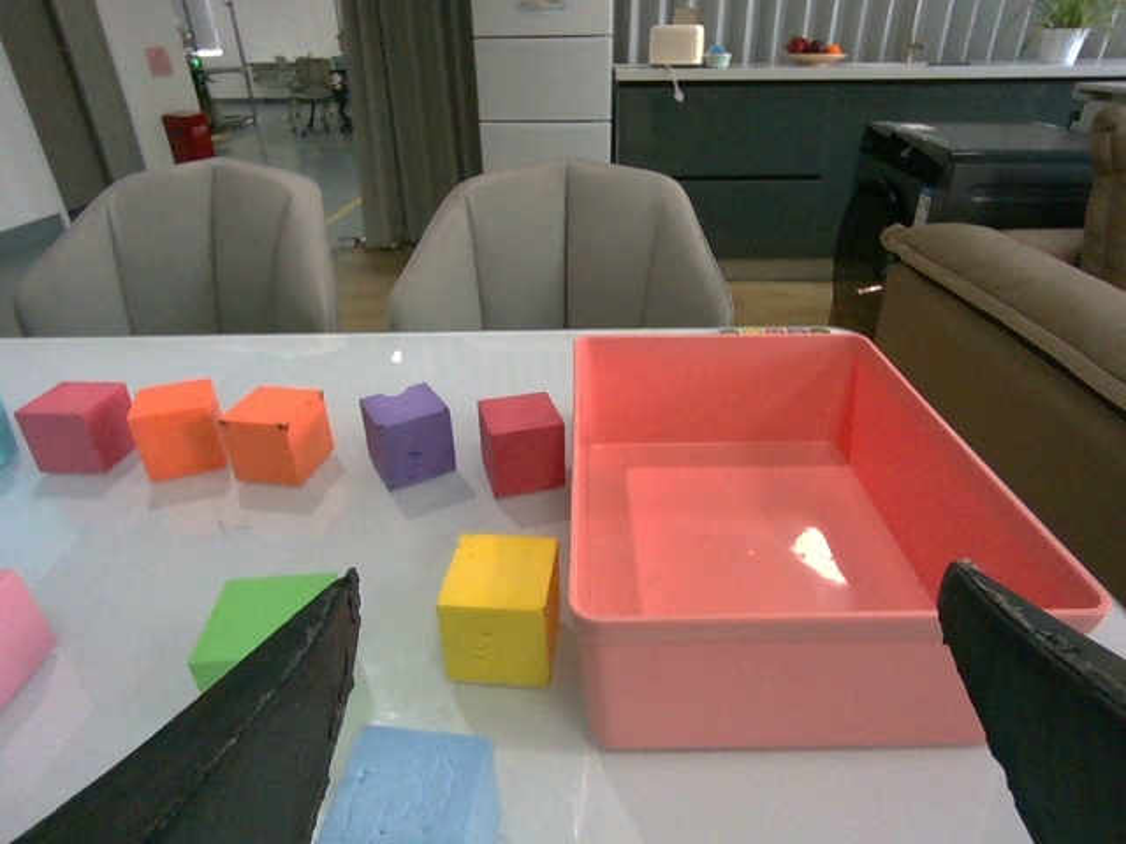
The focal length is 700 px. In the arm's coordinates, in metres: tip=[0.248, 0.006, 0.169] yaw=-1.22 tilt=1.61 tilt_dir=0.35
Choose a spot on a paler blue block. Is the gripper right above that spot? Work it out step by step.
Paler blue block: at (416, 786)
Spot straight below the gripper: below the image
Offset right in the image: about -0.075 m
Offset up in the image: about 0.107 m
Image right, in the arm's axes = (cos(yaw), sin(yaw)) = (cos(-1.22), sin(-1.22)) = (0.344, -0.939)
Image up, in the arm's axes = (-sin(yaw), cos(yaw)) = (0.939, 0.344)
Move = offset right * image right + offset up * image up = -0.075 * (0.344, -0.939) + 0.107 * (0.939, 0.344) = (0.075, 0.107) m
New position = tip + move = (0.248, 0.006) + (0.075, 0.107) = (0.323, 0.113) m
Length of the move = sqrt(0.075^2 + 0.107^2) = 0.131 m
Lined up (within 0.02 m)? 0.131 >= 0.02, so no
